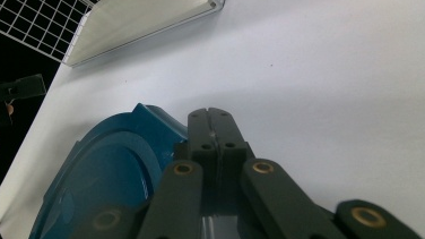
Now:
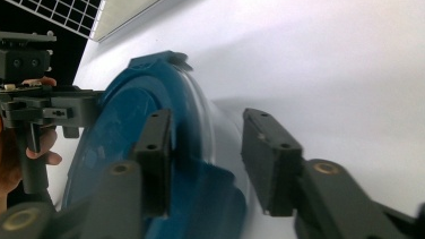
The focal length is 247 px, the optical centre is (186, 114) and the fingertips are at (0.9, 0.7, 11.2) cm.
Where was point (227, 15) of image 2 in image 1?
[194, 71]
